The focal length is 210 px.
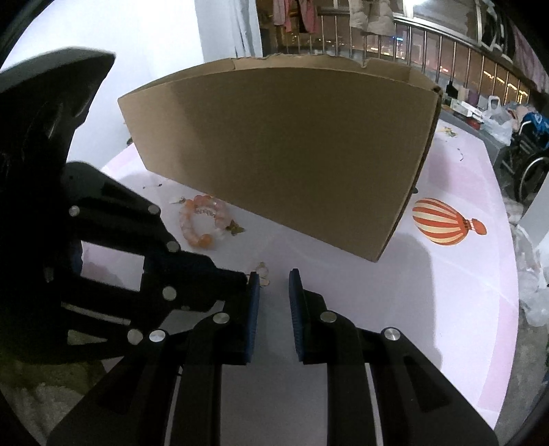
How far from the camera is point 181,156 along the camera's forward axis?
174mm

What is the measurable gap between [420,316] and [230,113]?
17.3 cm

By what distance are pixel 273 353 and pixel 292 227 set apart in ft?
0.30

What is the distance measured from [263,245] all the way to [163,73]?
1697 mm

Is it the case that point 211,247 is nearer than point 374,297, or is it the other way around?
point 374,297

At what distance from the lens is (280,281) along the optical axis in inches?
5.40

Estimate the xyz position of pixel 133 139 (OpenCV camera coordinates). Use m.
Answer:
(-0.176, -0.113, 0.209)

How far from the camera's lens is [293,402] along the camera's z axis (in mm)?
87

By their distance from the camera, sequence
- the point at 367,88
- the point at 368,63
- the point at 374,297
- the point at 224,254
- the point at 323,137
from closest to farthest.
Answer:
the point at 367,88
the point at 323,137
the point at 374,297
the point at 224,254
the point at 368,63

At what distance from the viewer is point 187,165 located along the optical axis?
180 millimetres

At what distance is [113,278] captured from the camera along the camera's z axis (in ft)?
0.49

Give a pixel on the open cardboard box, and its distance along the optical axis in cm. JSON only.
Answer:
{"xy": [292, 151], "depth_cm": 10.7}

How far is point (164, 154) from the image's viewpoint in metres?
0.19

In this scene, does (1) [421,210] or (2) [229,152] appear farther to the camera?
(1) [421,210]

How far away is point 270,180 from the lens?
0.440 feet

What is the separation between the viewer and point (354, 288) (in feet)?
0.42

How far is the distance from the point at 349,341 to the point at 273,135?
10.2 cm

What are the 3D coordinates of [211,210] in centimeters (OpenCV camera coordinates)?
(-5.4, -1.5, 18.0)
